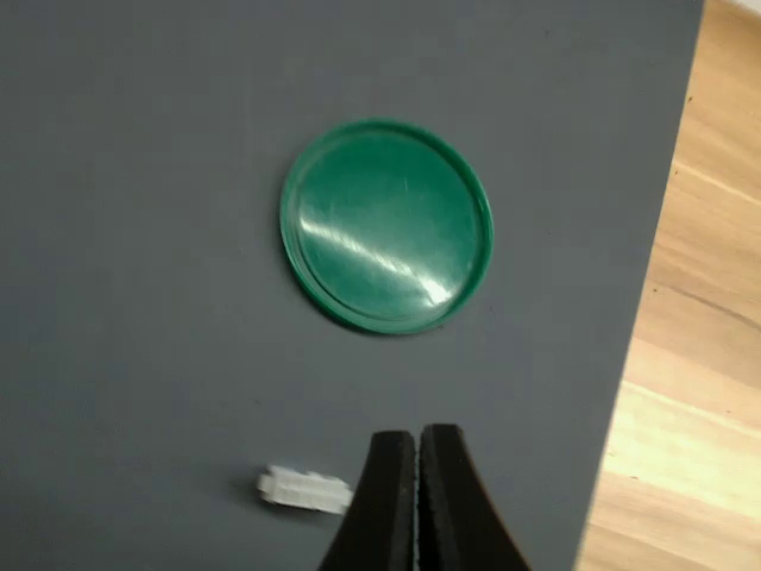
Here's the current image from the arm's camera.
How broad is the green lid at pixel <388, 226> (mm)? Close to 87mm.
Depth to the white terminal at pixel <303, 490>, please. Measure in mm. That's 240mm.
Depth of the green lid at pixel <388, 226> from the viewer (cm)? 28.4cm from the camera.
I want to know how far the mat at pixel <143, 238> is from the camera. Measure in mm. The depth is 261mm.
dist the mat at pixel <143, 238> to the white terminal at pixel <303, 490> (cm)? Around 10.6cm, point to point.
